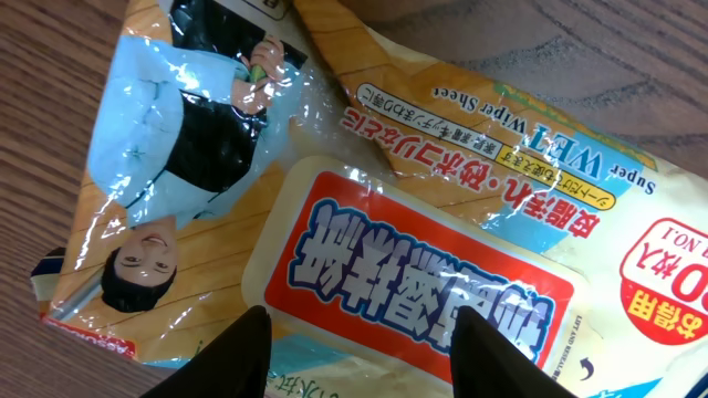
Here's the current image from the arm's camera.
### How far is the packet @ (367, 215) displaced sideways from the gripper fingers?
Right: 0.4 cm.

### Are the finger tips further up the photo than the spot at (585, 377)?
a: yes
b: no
a

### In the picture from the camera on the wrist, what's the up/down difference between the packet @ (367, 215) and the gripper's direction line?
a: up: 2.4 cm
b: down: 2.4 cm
a

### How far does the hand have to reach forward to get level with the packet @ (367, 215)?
1.9 cm.

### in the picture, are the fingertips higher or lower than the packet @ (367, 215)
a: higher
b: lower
b

